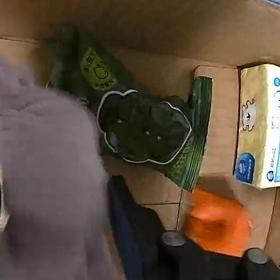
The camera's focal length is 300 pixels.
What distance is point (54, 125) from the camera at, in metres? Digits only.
0.109
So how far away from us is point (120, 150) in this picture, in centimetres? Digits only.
17.3
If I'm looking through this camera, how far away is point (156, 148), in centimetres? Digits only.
17.9
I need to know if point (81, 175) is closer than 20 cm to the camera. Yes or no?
yes
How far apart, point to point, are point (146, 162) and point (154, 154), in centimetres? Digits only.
0.8
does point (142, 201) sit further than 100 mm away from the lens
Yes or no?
yes
